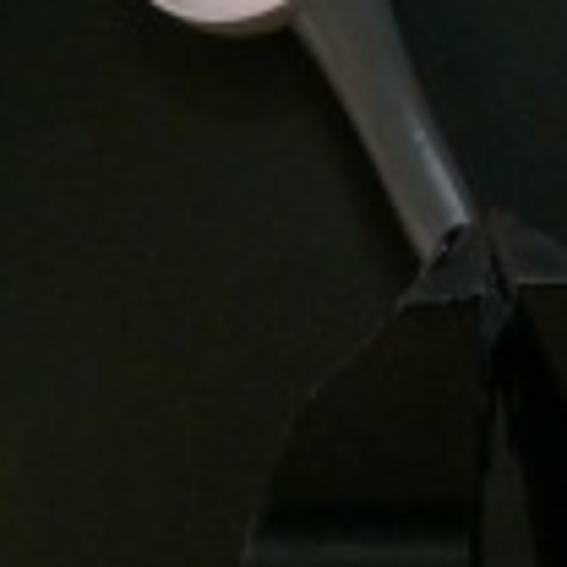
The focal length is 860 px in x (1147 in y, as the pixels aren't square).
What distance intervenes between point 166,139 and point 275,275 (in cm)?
6.2

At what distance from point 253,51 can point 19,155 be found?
0.329ft

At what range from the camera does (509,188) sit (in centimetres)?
28.1

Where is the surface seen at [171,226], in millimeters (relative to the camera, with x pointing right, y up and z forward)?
(-40, 17, 329)

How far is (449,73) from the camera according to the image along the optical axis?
29.6cm

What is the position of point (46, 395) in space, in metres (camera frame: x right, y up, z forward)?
(-0.084, -0.029, 0.338)

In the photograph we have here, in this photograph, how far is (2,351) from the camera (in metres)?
0.35

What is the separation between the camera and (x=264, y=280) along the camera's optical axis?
0.31m

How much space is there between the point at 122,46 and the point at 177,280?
7.8 centimetres

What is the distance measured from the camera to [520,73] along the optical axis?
0.29m

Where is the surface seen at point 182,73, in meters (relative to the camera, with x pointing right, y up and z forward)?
(-0.038, 0.061, 0.337)

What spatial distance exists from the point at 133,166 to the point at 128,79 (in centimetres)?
2.7

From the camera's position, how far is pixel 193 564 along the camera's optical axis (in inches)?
12.00

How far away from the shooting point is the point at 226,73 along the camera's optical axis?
33.0cm

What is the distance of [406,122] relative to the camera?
10.99 inches

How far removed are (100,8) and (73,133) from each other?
0.130 feet

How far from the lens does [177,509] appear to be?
0.31 metres
